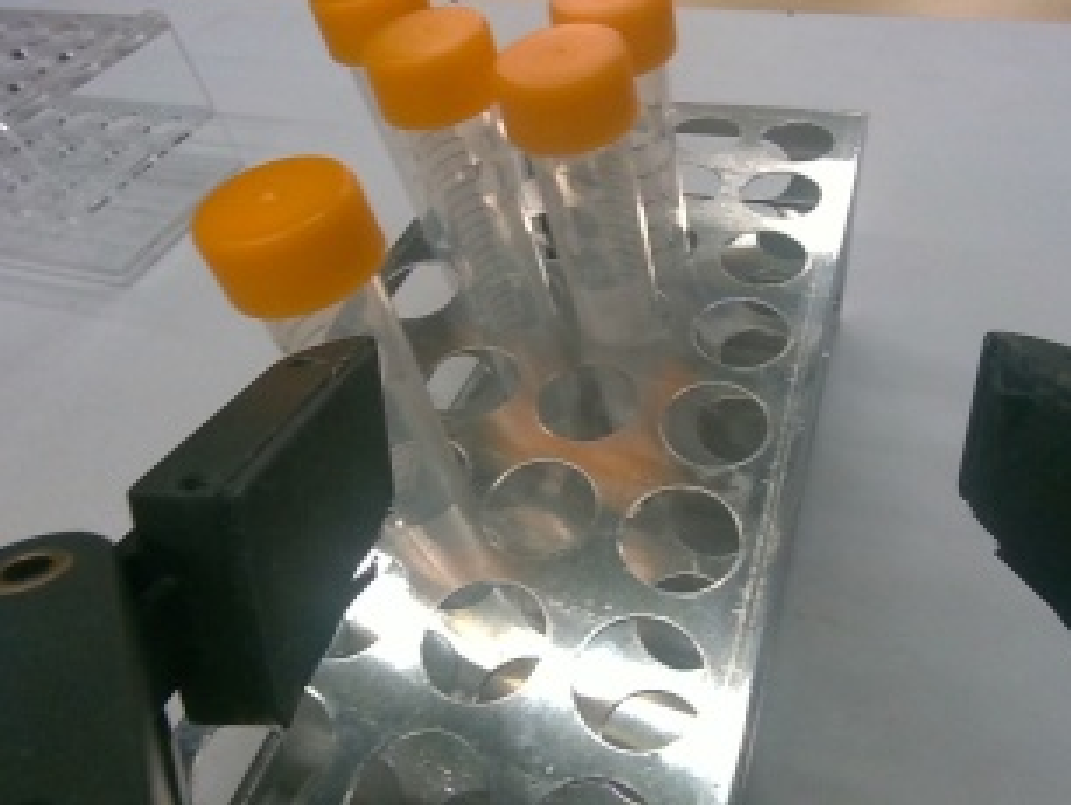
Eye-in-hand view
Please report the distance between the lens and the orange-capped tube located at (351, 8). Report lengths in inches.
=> It's 5.2in away.
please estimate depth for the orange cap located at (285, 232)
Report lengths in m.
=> It's 0.085m away.
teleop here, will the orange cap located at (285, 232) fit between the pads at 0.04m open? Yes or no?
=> Yes
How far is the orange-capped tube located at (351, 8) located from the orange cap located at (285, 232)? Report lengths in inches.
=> That's roughly 2.7in.
